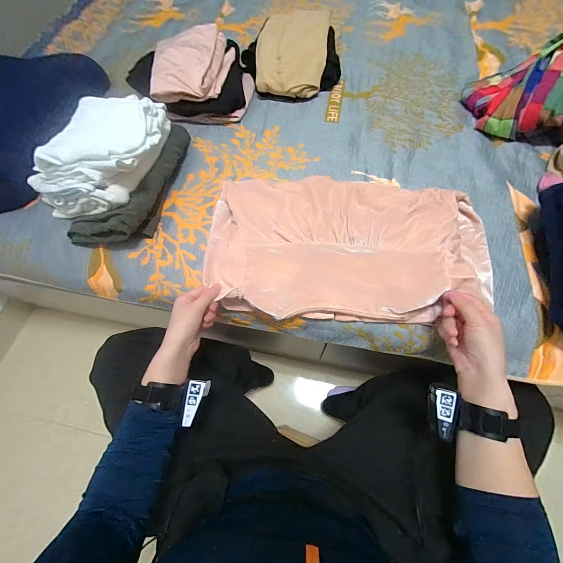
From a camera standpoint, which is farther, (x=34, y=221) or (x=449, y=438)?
(x=34, y=221)

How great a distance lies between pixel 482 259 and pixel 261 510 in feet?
1.80

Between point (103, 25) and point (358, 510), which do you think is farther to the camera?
point (103, 25)

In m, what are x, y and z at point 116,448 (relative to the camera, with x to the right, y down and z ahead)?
(-0.215, 0.217, 0.346)

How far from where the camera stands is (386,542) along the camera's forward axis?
365mm

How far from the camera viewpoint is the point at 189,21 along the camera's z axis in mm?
917

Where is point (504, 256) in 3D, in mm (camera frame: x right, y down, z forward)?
(408, -45, 489)

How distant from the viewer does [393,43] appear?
80.5 centimetres

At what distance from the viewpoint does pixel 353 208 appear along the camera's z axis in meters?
0.49

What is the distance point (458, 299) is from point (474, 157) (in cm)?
39.3

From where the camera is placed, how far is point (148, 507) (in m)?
0.32

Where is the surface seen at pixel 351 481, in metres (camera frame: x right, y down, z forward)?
(0.116, 0.328, 0.439)

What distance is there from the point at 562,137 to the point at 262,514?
3.052 feet

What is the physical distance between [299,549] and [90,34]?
56.91 inches

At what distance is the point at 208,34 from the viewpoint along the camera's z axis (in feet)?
2.08

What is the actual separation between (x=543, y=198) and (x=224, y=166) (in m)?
0.64

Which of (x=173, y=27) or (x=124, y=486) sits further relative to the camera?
(x=173, y=27)

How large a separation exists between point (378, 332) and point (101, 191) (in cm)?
56.7

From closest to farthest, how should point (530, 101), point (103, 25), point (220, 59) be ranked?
point (530, 101) < point (220, 59) < point (103, 25)

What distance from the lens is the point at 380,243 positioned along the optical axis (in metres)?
0.47

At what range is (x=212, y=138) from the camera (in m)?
0.67

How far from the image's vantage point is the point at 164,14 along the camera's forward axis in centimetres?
92.2

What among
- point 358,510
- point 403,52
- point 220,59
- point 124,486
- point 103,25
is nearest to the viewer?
point 124,486
